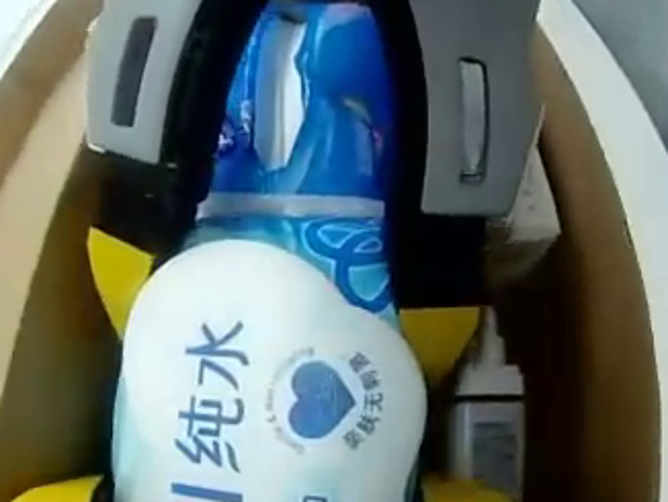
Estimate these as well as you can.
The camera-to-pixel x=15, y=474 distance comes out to 7.4 cm.
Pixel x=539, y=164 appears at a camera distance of 13.5 cm.
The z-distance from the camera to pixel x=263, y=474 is 8.4 cm.
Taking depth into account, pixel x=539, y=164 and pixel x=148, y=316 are 13.0 cm apart.
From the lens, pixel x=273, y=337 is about 9.5 cm away.
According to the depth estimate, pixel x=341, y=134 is 14.8 cm from the camera.
